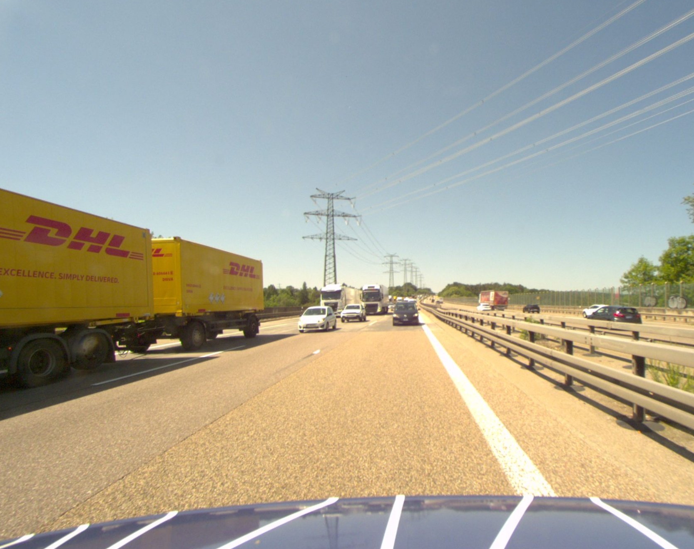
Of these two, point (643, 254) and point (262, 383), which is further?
point (643, 254)

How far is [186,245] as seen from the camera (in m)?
14.5

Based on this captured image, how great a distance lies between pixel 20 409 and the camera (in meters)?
7.41

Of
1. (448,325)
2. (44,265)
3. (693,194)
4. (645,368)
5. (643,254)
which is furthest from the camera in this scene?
(643,254)

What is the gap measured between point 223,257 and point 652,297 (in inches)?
1569

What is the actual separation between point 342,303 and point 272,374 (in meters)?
33.2

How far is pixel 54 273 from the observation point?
9.38 m

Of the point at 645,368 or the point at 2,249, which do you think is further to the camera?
the point at 2,249

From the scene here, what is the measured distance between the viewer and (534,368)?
305 inches

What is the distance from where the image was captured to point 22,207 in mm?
8869

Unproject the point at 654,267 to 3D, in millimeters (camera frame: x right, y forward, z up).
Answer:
(35843, 39580, 908)

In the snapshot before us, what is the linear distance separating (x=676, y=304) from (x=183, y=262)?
1549 inches

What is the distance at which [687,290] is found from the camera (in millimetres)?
31604

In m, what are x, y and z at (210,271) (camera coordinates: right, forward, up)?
(-5.20, 15.96, 0.02)

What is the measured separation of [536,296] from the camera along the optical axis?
68782 mm

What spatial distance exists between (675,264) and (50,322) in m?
47.6

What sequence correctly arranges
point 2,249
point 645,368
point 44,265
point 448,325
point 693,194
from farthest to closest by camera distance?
point 693,194, point 448,325, point 44,265, point 2,249, point 645,368

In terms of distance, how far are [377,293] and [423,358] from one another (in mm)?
37021

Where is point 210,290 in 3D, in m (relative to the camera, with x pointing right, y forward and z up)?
(-5.20, 15.81, -0.71)

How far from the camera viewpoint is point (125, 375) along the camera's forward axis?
10.5m

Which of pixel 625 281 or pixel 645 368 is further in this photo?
pixel 625 281

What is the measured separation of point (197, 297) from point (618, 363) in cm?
1381

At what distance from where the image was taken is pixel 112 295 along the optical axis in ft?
35.9
